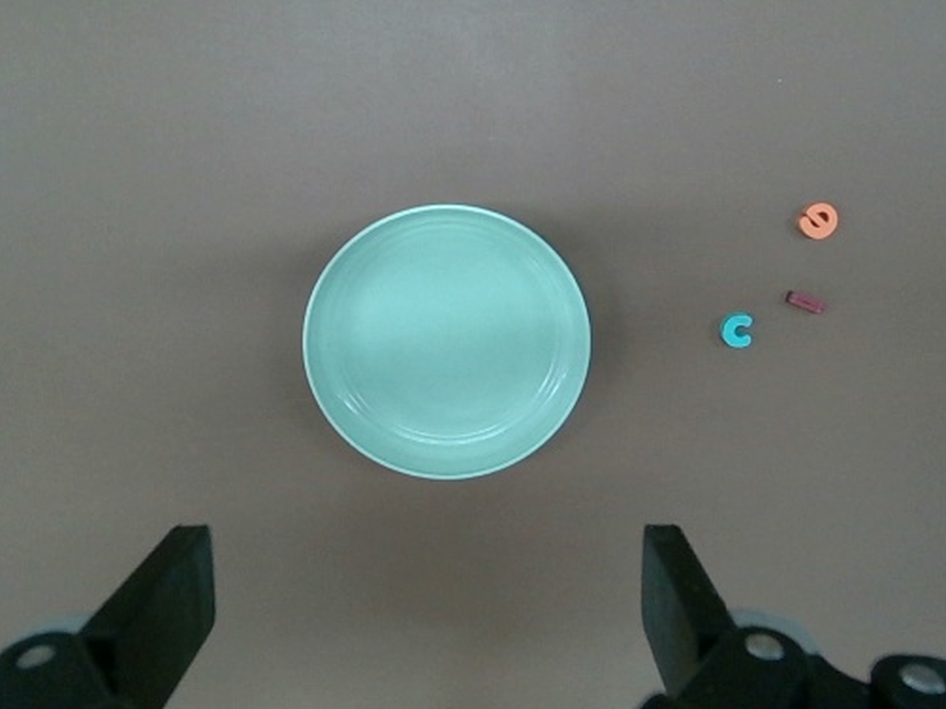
How far is it from the fingertips to the green plate at (446,331)? I need it in millimeters.

About 359 mm.

